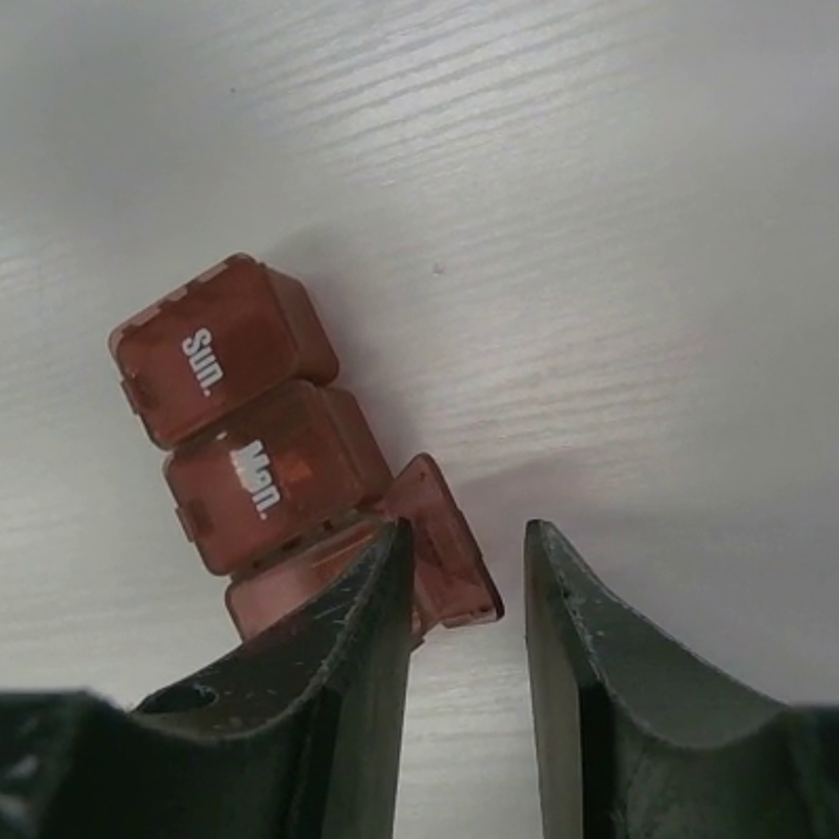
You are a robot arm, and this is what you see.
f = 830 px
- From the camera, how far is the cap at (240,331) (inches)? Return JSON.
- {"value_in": 6}
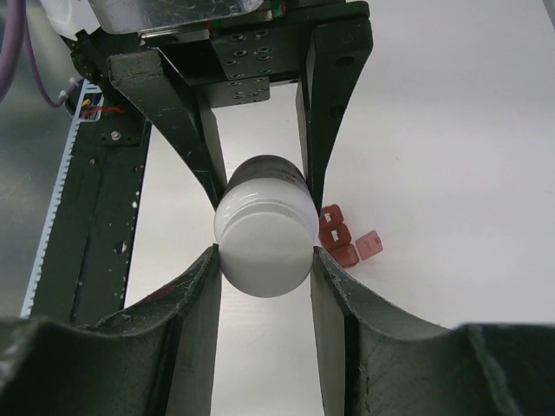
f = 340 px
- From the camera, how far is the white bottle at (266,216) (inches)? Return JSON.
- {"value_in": 5}
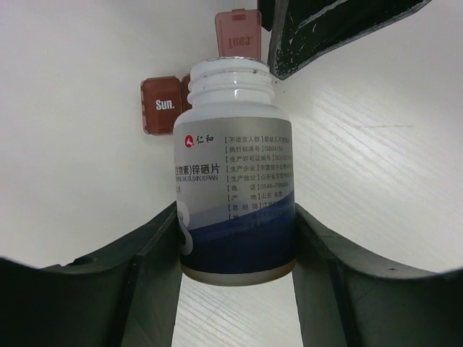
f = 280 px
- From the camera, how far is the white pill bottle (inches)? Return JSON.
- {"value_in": 4}
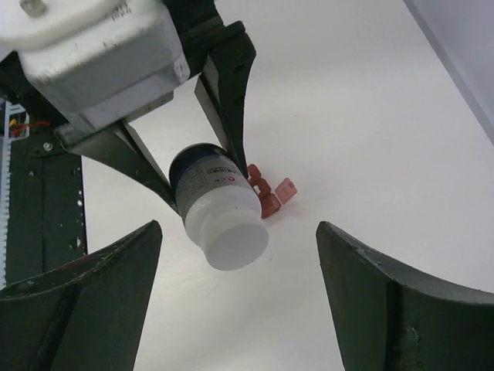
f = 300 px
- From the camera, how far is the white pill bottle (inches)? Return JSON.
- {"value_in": 7}
